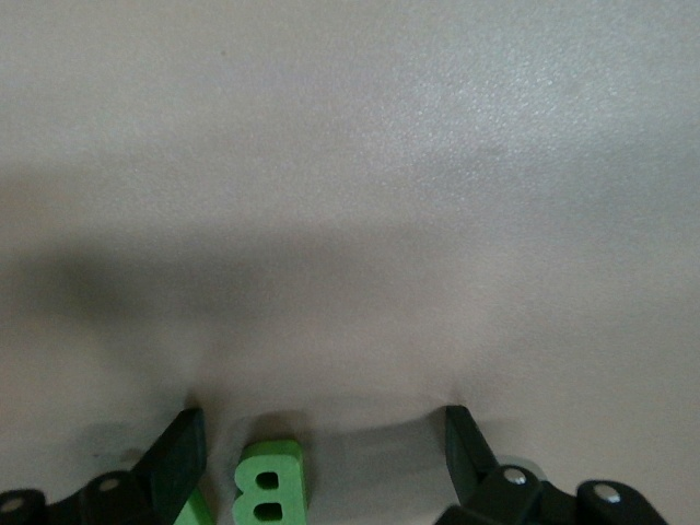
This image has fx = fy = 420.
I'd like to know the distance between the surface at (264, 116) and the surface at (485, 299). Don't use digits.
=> Ninety millimetres.
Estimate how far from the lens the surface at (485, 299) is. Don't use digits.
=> One hundred thirty-seven millimetres.
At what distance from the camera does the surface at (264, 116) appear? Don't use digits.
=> One hundred twenty-nine millimetres.
